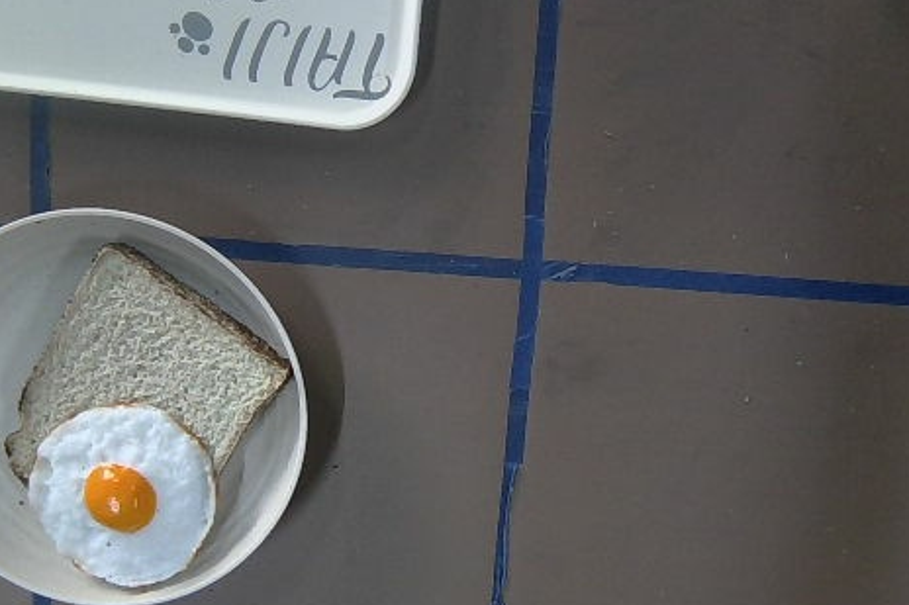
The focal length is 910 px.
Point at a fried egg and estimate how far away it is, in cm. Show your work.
Pixel: (122, 480)
Edges: (49, 435), (198, 546)
Apparent size = √((198 - 49)² + (546 - 435)²) = 186 px
True size ≈ 9.1 cm
Depth = focal length × true size / apparent size = 910 × 9.1 / 186 = 44.5 cm
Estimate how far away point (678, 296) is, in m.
0.46
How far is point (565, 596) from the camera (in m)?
0.49
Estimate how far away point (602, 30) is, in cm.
44.1
